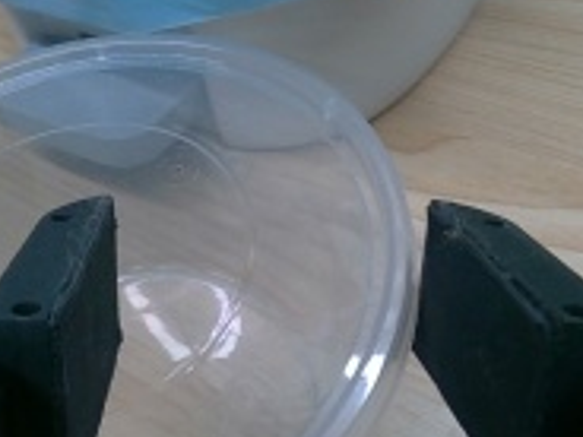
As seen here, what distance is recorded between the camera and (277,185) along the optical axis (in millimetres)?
175

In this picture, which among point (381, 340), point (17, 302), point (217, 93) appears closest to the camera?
point (17, 302)

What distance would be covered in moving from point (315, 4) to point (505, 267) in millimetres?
107

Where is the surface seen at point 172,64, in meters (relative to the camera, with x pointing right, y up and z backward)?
(-0.029, 0.038, -0.168)

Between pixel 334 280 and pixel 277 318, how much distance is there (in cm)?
1.9

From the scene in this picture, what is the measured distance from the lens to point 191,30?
0.547ft

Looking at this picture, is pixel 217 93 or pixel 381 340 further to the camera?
pixel 217 93

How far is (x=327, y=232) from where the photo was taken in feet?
0.55

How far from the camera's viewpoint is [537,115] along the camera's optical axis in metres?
0.22

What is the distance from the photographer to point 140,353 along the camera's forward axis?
17.6 cm

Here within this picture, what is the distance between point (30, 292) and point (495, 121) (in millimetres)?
177

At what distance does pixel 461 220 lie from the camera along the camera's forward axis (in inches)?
3.91

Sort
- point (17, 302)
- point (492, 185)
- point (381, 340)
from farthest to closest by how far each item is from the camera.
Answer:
point (492, 185) > point (381, 340) > point (17, 302)

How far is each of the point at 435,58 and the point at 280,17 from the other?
0.08 metres

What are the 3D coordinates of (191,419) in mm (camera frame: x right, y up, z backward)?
(-24, -48, -163)

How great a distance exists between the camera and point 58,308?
0.07 m

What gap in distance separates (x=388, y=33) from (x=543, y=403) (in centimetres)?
13.9

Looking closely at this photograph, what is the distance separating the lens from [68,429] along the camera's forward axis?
7.4 centimetres

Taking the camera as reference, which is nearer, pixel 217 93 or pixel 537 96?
pixel 217 93

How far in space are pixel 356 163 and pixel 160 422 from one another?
7.9cm

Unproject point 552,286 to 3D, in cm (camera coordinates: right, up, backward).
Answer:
(2.9, -0.8, -8.2)

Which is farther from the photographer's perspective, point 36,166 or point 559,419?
point 36,166

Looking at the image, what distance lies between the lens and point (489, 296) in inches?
3.41
